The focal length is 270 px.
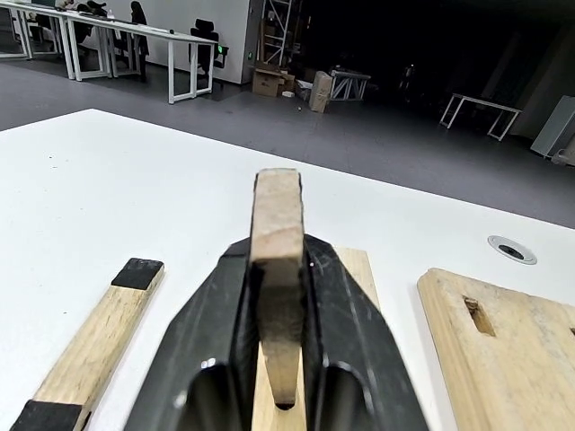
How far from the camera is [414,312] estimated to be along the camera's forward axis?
0.230m

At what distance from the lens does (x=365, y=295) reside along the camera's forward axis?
6.6 cm

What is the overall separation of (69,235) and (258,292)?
9.24 inches

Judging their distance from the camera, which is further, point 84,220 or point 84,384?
point 84,220

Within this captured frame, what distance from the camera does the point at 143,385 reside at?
0.158 feet

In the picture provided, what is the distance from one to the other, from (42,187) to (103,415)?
0.247 metres

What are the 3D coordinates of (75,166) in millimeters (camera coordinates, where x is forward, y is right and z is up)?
(314, -244, 73)

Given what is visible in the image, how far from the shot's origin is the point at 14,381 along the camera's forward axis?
13.5 centimetres

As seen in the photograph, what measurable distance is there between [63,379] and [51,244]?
0.128 metres

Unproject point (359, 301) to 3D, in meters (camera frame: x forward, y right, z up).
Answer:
(0.064, 0.017, -0.017)

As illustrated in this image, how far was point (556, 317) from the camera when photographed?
22.0 centimetres

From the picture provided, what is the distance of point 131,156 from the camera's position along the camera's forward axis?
36.1 centimetres

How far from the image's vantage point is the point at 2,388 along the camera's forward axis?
130 mm

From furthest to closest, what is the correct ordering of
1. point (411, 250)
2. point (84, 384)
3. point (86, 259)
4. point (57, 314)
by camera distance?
point (411, 250) > point (86, 259) > point (57, 314) > point (84, 384)

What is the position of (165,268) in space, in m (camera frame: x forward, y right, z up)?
(0.216, -0.097, -0.031)

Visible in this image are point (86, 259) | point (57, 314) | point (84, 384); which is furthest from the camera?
point (86, 259)

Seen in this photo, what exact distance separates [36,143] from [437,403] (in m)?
0.493

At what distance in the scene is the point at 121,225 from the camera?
9.75 inches

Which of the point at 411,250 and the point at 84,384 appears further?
the point at 411,250

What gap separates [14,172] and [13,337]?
218mm

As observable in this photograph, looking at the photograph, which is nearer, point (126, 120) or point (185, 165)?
point (185, 165)

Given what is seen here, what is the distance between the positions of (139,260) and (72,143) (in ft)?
0.885

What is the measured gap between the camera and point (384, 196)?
1.370 ft
